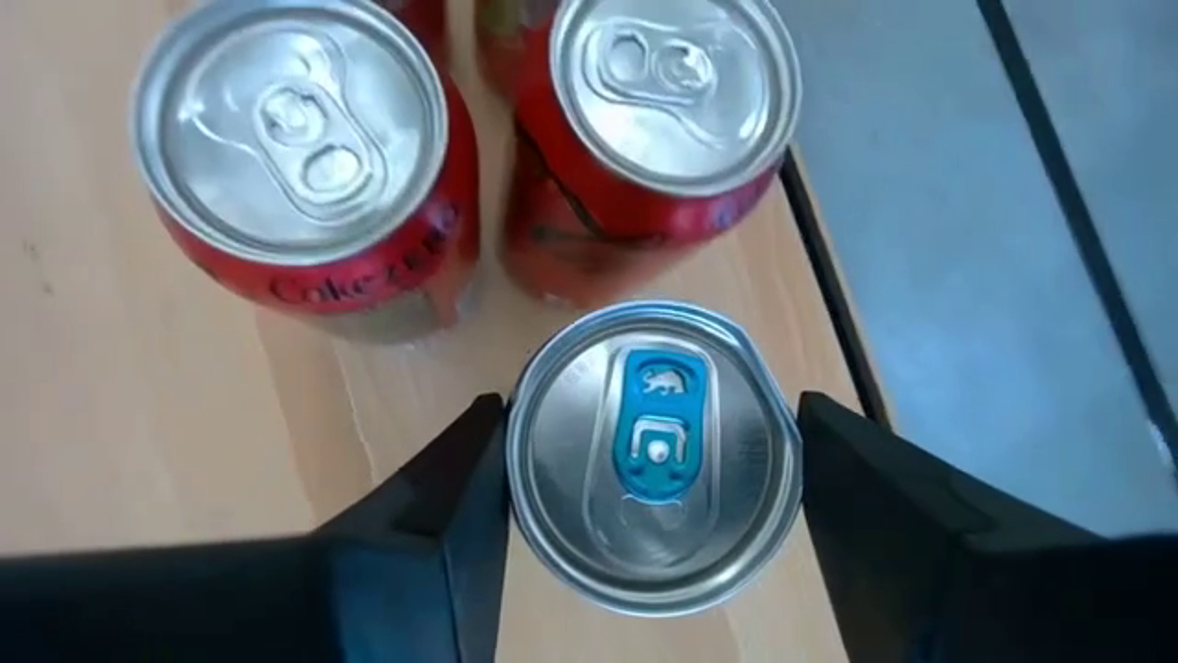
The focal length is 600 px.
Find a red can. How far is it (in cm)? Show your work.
Location: (659, 89)
Edge pixels: (518, 138), (780, 165)
Size in the image = sqrt((780 - 518)^2 + (165 - 138)^2) = 263 px
True size ≈ 5.6 cm
Distance from the camera = focal length * true size / size in the image = 600 * 5.6 / 263 = 12.8 cm
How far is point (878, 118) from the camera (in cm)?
133.4
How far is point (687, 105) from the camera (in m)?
0.12
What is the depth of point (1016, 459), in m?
1.28
